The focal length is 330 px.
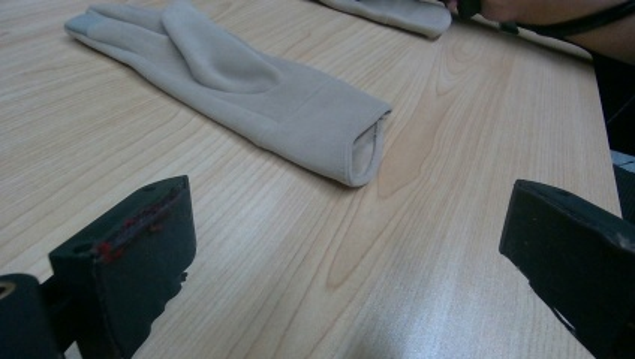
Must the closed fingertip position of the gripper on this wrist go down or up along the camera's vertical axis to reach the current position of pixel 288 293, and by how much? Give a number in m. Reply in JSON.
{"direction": "down", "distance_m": 0.038}

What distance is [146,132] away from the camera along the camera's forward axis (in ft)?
0.59

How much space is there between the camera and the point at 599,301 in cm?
6.3

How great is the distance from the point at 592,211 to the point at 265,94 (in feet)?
0.61

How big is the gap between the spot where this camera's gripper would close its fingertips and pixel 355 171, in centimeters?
6.9

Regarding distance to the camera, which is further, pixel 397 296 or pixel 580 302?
pixel 397 296

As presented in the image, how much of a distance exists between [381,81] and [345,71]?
3.0 centimetres

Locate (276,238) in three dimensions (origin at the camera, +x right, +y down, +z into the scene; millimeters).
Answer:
(-19, 26, 146)

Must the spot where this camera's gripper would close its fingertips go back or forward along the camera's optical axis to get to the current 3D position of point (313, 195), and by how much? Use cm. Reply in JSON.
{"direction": "forward", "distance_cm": 5.3}

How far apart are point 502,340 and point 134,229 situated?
138mm

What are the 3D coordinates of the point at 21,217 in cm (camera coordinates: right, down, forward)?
(-12.4, 1.6, 13.5)

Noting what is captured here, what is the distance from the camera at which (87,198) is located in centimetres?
14.6

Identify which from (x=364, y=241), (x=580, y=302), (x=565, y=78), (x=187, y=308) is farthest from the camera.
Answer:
(x=565, y=78)

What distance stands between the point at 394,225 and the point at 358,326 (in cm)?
5.5

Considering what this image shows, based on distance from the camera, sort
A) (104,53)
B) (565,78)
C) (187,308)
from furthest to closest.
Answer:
(565,78)
(104,53)
(187,308)

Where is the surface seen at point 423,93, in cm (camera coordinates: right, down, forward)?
(8.2, -6.8, 25.4)

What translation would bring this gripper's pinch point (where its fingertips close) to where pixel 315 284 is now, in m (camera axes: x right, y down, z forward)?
(-0.011, 0.036, 0.020)

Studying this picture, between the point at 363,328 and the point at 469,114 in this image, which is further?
the point at 469,114

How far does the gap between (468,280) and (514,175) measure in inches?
3.59

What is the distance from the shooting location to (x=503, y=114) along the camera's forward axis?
0.816ft

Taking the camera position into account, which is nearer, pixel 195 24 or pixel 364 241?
pixel 364 241

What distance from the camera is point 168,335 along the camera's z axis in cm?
11.2

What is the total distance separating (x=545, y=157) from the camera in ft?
0.72

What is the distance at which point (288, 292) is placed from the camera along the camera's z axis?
129 mm

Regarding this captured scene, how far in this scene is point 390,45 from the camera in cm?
30.6

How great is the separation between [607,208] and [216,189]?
8.85 inches

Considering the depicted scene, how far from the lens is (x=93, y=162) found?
0.16 metres
